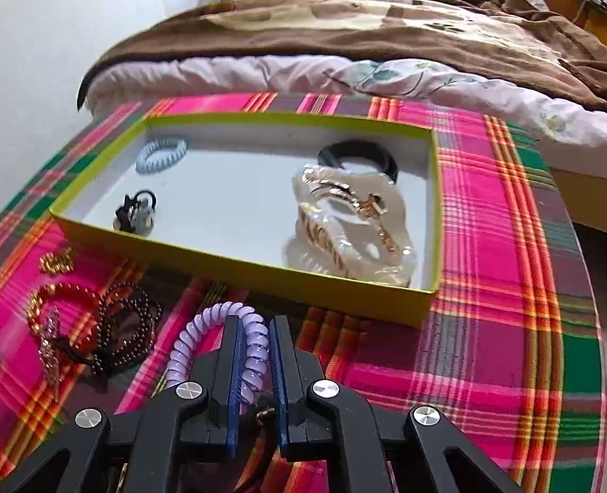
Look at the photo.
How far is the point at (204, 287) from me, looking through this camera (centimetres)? Approximately 18.9cm
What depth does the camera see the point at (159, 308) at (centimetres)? Approximately 18.0cm
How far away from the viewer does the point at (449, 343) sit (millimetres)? Approximately 157mm
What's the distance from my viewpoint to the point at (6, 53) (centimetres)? Approximately 72.1cm
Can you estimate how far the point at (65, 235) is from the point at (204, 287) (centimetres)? Approximately 14.7cm
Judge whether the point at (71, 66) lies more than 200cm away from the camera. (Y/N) N
